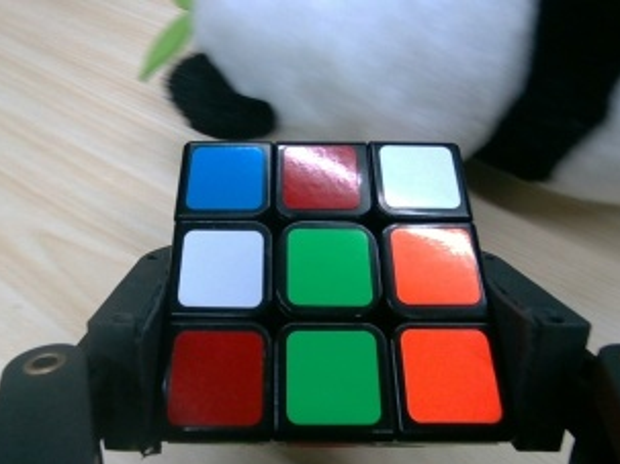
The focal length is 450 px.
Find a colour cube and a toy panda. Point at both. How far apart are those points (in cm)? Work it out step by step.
Colour cube: at (330, 338), depth ≈ 7.0 cm
Toy panda: at (563, 84), depth ≈ 11.9 cm
Difference across the image ≈ 9.0 cm
Depth difference = 11.9 - 7.0 = 4.9 cm
Total distance = √(difference across the image² + depth difference²) = √(9.0² + 4.9²) = 10.2 cm
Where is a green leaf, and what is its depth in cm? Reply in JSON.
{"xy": [170, 41], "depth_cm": 23.3}
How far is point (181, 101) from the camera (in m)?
0.13
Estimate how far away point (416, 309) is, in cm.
7.2
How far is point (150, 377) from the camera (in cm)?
6.7
